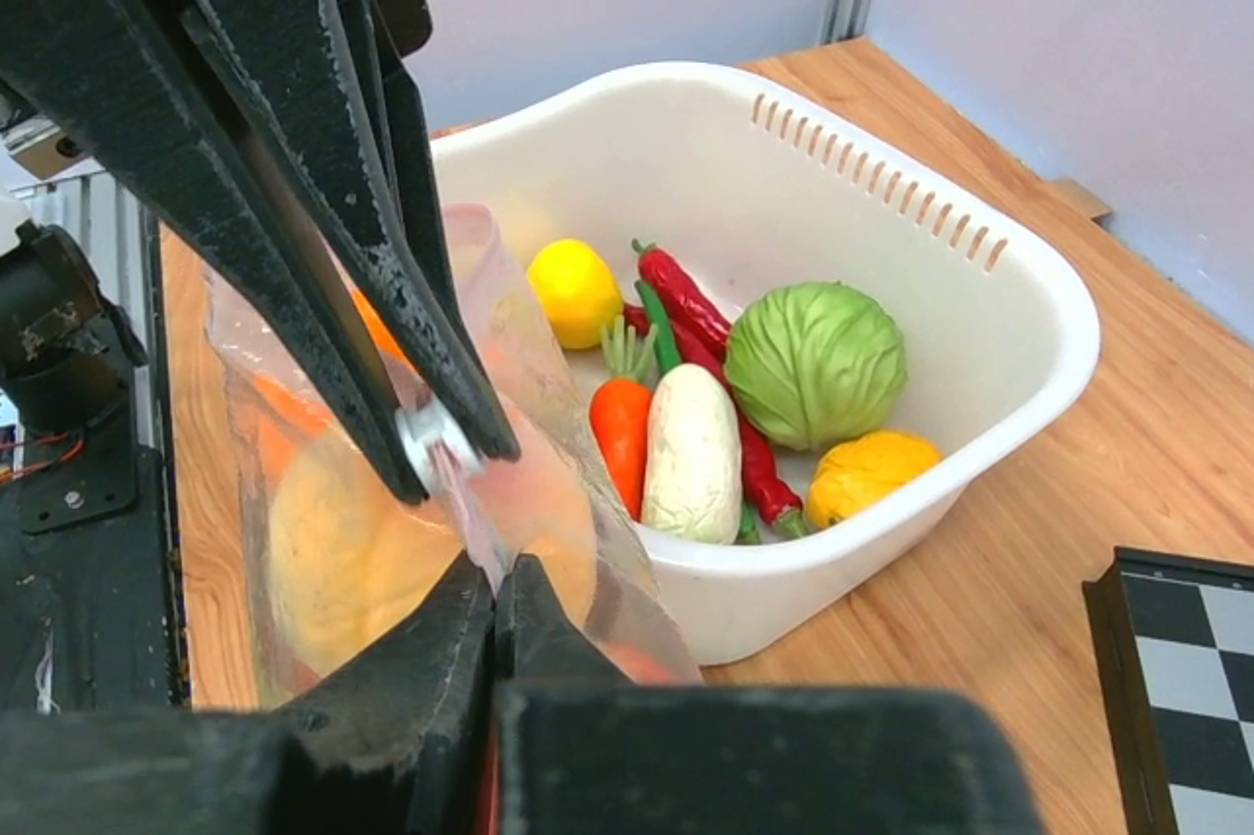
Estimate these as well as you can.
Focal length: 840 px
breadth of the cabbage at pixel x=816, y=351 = 9.4 centimeters.
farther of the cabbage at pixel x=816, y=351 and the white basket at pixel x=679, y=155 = The white basket.
